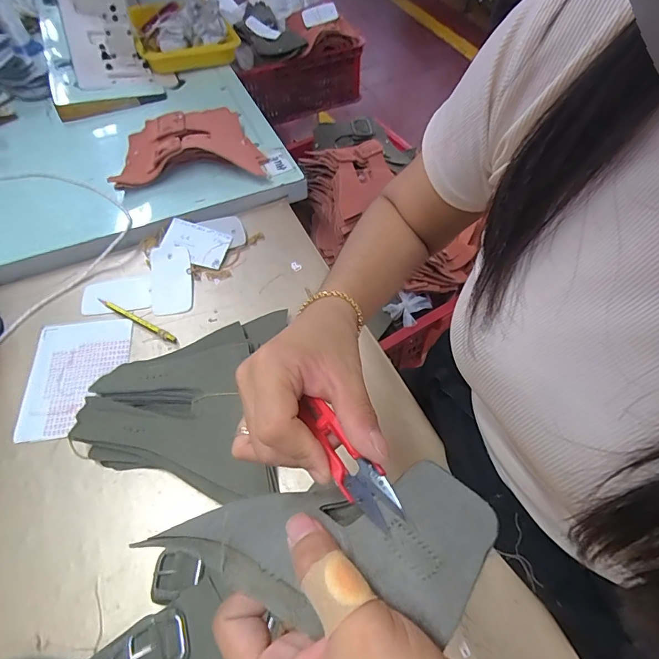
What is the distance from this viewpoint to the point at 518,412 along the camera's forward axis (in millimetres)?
258

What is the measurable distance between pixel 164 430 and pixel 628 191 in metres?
0.410

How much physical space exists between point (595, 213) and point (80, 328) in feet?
1.791

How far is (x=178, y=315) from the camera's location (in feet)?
1.727

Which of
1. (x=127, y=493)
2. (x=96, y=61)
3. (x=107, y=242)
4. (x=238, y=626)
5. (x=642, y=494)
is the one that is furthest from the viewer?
(x=96, y=61)

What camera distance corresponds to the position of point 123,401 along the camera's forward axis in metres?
0.422

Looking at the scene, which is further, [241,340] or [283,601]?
[241,340]

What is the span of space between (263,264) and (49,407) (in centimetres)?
31.2

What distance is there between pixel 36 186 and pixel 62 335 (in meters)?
0.288

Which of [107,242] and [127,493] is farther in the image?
[107,242]

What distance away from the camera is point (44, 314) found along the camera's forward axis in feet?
1.701

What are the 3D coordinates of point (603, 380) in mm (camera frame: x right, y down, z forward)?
(138, 26, 206)

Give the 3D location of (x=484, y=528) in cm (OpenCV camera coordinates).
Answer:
(6.4, 8.2, 16.8)

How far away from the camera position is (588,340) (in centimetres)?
21.1

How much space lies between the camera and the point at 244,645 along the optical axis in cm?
15.9

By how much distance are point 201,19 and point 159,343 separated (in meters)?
0.709

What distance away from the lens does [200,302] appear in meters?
0.535

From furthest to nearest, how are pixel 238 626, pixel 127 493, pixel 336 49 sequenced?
pixel 336 49 → pixel 127 493 → pixel 238 626

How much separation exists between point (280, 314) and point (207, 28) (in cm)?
66.7

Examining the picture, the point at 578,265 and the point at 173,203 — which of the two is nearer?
the point at 578,265

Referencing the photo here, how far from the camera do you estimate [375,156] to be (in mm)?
768

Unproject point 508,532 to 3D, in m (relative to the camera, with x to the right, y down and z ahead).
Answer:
(0.162, 0.185, 0.370)

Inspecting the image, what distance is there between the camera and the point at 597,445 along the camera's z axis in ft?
0.700
